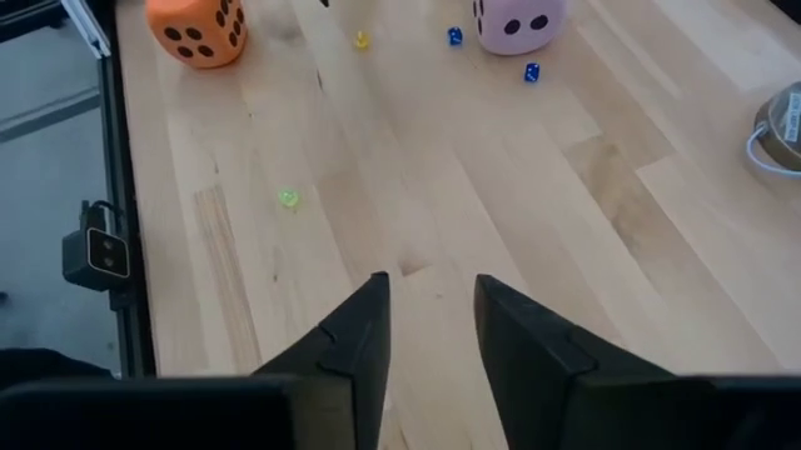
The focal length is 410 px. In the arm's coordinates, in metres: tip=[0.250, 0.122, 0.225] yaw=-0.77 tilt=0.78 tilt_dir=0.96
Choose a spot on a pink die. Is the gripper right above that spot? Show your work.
Pink die: at (518, 24)
Going straight down, the gripper lands at: (457, 363)
Offset right in the image ≈ 0.079 m
Offset up in the image ≈ 0.318 m
Image right, in the arm's axes = (cos(yaw), sin(yaw)) = (cos(-0.77), sin(-0.77)) = (0.718, -0.696)
Image up, in the arm's axes = (-sin(yaw), cos(yaw)) = (0.696, 0.718)
Move = offset right × image right + offset up × image up = 0.079 × (0.718, -0.696) + 0.318 × (0.696, 0.718) = (0.278, 0.173) m
Goal = tip + move = (0.250, 0.122) + (0.278, 0.173) = (0.528, 0.295) m
Distance to move = √(0.278² + 0.173²) = 0.327 m
Lined up (within 0.02 m)? 0.327 ≥ 0.02, so no
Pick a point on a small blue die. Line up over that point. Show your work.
Small blue die: at (532, 68)
Going straight down, the gripper lands at: (457, 363)
Offset right in the image ≈ 0.094 m
Offset up in the image ≈ 0.290 m
Image right, in the arm's axes = (cos(yaw), sin(yaw)) = (cos(-0.77), sin(-0.77)) = (0.718, -0.696)
Image up, in the arm's axes = (-sin(yaw), cos(yaw)) = (0.696, 0.718)
Move = offset right × image right + offset up × image up = 0.094 × (0.718, -0.696) + 0.290 × (0.696, 0.718) = (0.269, 0.143) m
Goal = tip + move = (0.250, 0.122) + (0.269, 0.143) = (0.519, 0.265) m
Distance to move = √(0.269² + 0.143²) = 0.305 m
Lined up to begin with (within 0.02 m)? 0.305 ≥ 0.02, so no
